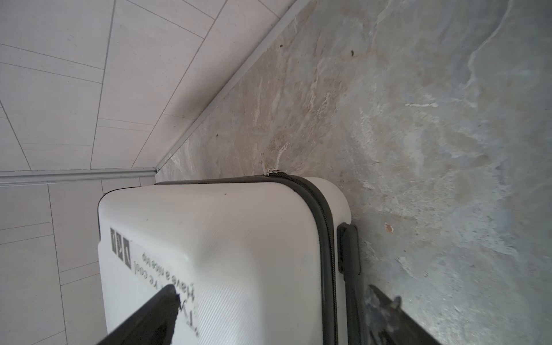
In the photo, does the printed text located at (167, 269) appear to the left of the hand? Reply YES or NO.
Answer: YES
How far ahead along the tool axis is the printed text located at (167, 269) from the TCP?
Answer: 3.8 centimetres
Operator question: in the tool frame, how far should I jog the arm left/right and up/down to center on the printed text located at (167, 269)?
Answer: 7.0 centimetres to the left; 2.5 centimetres down
